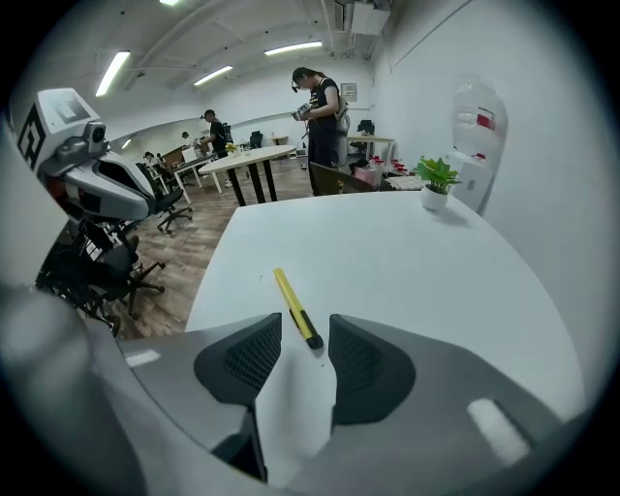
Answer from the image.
the depth at pixel x=371, y=203? Tell me briefly.

Approximately 28.9cm.

Roughly how far is pixel x=320, y=186 from pixel x=183, y=214 in the actual scene? Tell me briefly.

Around 255.6cm, point to point.

What's the z-distance of pixel x=183, y=214 from the camera? Tell me briefly.

Roughly 212.8cm.

